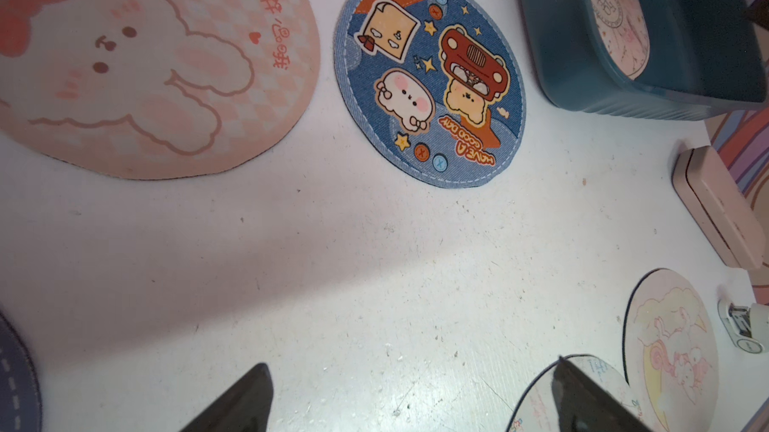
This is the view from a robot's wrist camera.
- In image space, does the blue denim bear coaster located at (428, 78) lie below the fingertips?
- nope
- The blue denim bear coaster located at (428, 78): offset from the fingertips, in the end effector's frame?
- 1.7 centimeters right; 7.8 centimeters up; 19.9 centimeters forward
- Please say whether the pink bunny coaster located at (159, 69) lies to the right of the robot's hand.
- nope
